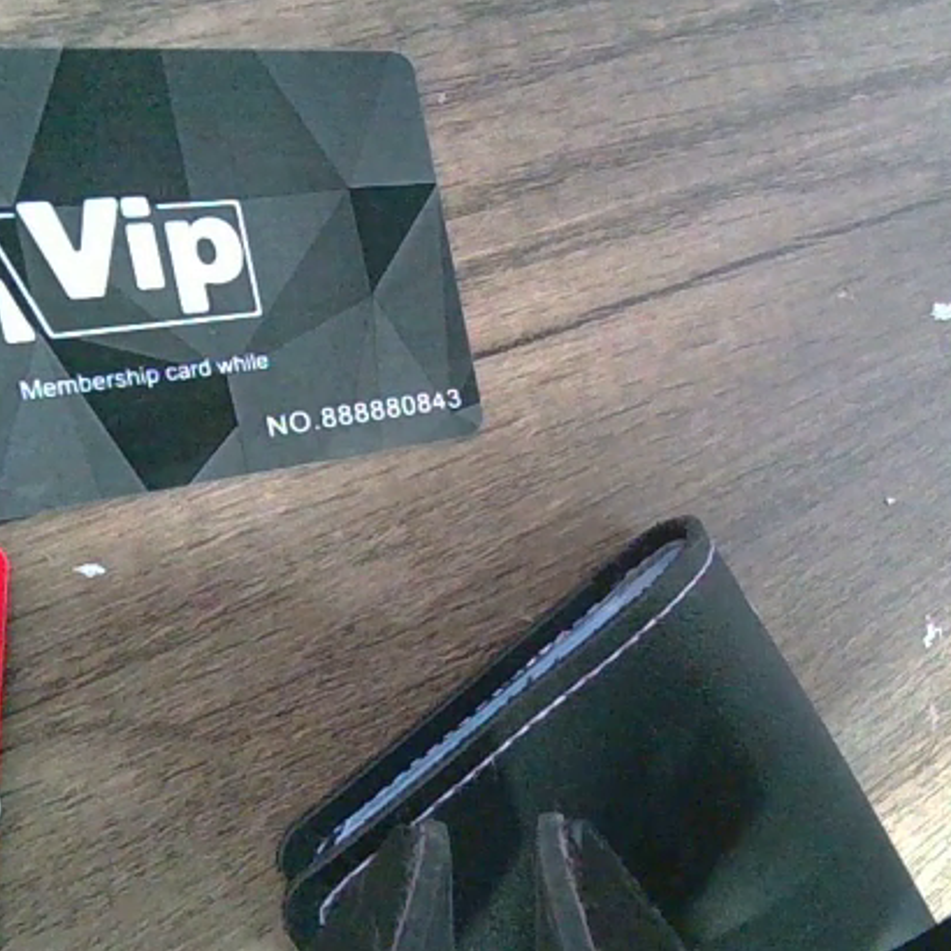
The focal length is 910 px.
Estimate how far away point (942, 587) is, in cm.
16.5
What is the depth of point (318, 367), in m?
0.119
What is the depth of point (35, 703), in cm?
10.5
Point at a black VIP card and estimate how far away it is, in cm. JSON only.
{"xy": [45, 281], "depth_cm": 10.6}
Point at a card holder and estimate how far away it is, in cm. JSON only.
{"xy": [648, 713], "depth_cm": 10.8}
